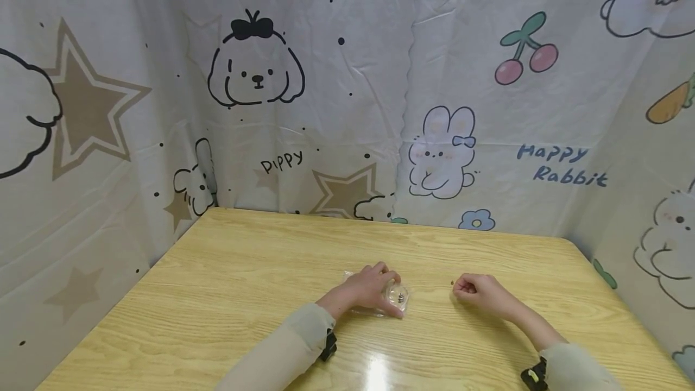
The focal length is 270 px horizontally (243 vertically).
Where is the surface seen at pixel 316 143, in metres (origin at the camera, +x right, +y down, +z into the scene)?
(-0.076, -0.141, 0.634)

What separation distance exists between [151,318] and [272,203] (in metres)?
0.389

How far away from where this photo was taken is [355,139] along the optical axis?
0.616m

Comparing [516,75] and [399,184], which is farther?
[399,184]

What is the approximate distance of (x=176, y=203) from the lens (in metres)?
0.641

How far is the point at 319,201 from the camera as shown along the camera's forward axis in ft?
2.384

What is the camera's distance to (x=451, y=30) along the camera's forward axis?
503 mm

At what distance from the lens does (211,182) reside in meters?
0.766

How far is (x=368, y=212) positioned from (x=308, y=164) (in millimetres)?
219

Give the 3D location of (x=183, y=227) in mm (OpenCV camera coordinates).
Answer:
(-416, 88, 674)

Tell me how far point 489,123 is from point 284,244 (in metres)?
0.563

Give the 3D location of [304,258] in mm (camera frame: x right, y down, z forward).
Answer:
(-101, 160, 618)

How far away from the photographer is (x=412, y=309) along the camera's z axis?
519 millimetres

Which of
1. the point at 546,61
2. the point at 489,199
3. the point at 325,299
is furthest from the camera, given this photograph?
the point at 489,199

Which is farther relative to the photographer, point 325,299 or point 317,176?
point 317,176

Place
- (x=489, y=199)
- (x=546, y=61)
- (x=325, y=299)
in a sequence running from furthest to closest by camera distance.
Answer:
(x=489, y=199) > (x=546, y=61) > (x=325, y=299)

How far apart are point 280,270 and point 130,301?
278 millimetres

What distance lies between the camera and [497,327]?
1.571 feet

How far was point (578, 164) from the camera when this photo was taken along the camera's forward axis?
0.614m

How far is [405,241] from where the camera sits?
26.73 inches

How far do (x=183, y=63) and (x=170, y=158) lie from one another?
0.233 metres

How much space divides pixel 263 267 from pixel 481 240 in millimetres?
547

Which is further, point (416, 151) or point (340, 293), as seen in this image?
point (416, 151)
